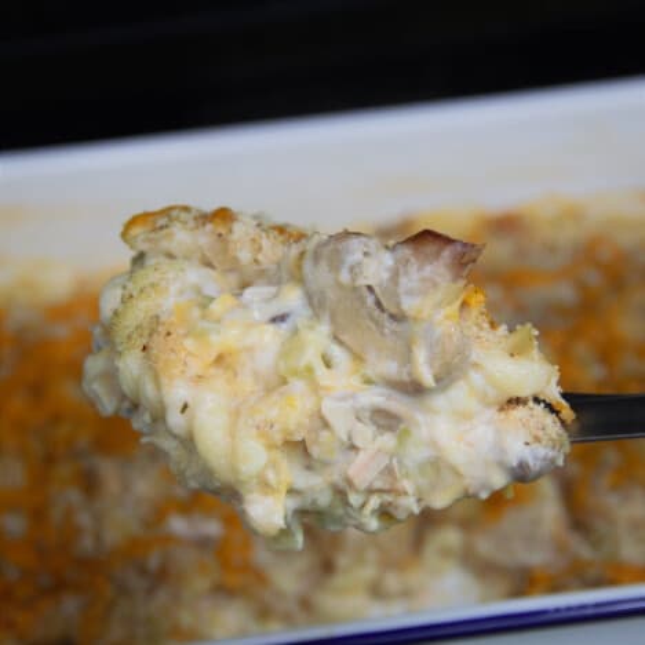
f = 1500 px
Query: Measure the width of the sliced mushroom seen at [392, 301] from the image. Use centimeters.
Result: 3.9 cm
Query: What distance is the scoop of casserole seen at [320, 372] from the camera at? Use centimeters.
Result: 31.2 cm
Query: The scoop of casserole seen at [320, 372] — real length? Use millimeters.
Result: 100 mm
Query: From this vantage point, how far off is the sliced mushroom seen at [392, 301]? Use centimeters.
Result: 30.9 cm
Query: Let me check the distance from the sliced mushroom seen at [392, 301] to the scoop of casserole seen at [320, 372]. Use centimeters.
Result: 2.1 cm
